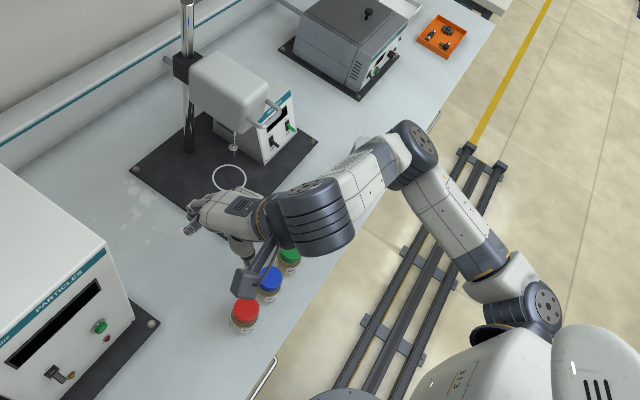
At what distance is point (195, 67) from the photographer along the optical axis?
0.74m

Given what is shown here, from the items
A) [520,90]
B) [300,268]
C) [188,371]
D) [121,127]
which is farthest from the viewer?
[520,90]

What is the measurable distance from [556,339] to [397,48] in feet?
3.99

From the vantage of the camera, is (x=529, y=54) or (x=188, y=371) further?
(x=529, y=54)

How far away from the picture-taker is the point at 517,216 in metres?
2.34

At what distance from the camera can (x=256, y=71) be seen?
1.02 m

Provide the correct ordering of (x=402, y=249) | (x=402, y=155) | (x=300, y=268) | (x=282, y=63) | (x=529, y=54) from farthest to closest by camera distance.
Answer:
(x=529, y=54)
(x=402, y=249)
(x=282, y=63)
(x=300, y=268)
(x=402, y=155)

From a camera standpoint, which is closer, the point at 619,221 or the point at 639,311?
the point at 639,311

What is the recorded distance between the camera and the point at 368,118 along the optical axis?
4.026ft

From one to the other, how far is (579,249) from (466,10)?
1478 millimetres

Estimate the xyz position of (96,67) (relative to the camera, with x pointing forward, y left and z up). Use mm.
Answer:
(951, 505, 300)

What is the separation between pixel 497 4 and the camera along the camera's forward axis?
5.891ft

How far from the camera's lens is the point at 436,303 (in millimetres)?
1883

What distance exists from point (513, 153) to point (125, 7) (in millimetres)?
2347

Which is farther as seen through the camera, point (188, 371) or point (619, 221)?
point (619, 221)

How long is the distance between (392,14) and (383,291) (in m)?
1.15

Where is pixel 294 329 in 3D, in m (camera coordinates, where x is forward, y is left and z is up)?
(1.705, 0.103, -0.525)

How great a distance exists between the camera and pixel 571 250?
2308mm

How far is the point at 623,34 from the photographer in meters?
3.91

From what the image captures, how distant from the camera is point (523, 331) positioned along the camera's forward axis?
607 millimetres

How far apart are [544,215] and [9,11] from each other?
2504mm

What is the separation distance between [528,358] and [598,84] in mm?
3519

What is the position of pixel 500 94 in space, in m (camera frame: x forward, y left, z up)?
(2.920, -1.253, 0.732)
